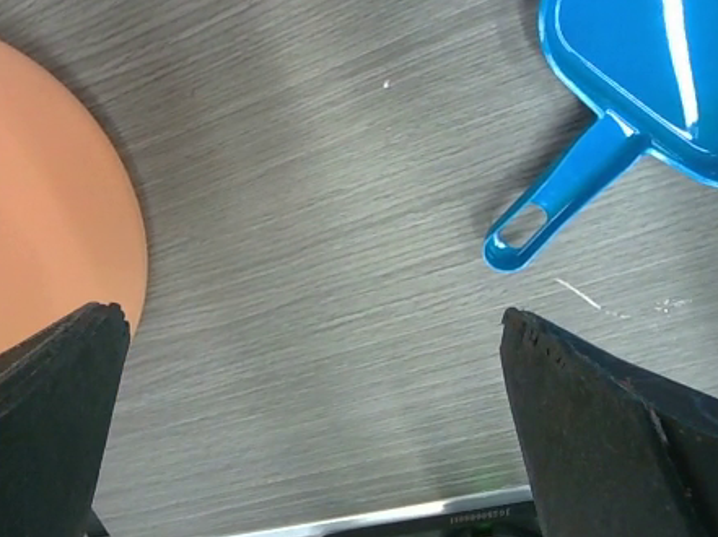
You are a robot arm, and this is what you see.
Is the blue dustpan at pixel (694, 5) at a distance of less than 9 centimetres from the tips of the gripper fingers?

No.

